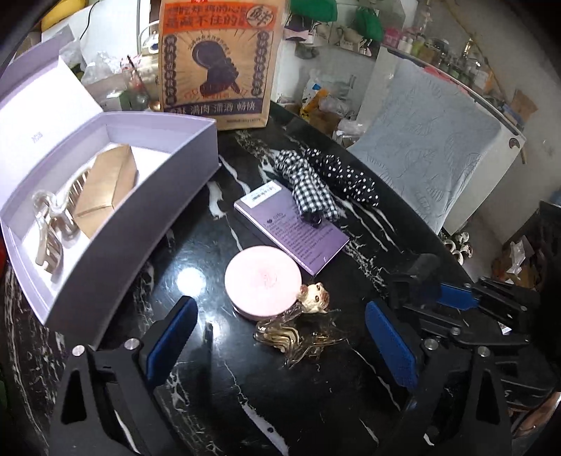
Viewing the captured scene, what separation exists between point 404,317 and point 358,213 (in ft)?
0.399

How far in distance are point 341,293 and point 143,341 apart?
0.456 feet

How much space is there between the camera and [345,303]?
6.12 inches

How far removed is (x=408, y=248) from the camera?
0.197 meters

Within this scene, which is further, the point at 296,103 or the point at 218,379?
the point at 296,103

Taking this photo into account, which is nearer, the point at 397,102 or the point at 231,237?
the point at 231,237

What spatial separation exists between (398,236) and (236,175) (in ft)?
0.609

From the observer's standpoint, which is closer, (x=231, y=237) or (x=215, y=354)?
(x=215, y=354)

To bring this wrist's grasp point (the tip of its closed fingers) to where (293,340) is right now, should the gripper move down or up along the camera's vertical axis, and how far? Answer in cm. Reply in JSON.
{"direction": "down", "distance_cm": 2.6}

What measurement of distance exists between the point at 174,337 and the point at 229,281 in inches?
2.22

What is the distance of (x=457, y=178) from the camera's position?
508mm

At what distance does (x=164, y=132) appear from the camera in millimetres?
206

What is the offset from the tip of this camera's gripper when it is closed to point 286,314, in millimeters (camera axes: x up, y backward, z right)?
(-10, 10, 4)

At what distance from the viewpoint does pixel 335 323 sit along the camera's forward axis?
0.475 feet

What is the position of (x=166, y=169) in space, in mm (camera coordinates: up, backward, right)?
(52, -143, -86)

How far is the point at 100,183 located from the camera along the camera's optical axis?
138 millimetres

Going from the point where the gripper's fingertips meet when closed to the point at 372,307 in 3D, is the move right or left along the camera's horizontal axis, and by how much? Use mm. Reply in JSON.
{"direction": "right", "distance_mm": 50}

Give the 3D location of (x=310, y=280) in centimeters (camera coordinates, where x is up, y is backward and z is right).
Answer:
(-3.2, -15.7, 2.3)

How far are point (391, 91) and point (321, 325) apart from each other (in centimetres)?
80.6

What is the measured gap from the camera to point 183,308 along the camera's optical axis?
96 mm

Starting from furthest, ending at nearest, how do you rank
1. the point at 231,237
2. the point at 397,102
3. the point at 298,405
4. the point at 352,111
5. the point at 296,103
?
the point at 296,103 → the point at 352,111 → the point at 397,102 → the point at 231,237 → the point at 298,405

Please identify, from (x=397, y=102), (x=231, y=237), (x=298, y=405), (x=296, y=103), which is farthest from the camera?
(x=296, y=103)

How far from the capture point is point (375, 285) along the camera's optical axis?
0.167 m

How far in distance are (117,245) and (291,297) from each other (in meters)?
0.121

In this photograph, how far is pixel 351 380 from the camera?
0.394 ft

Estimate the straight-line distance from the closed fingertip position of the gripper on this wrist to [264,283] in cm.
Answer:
1.1

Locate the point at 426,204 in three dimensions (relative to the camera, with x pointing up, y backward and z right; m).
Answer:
(0.109, -0.590, 0.490)
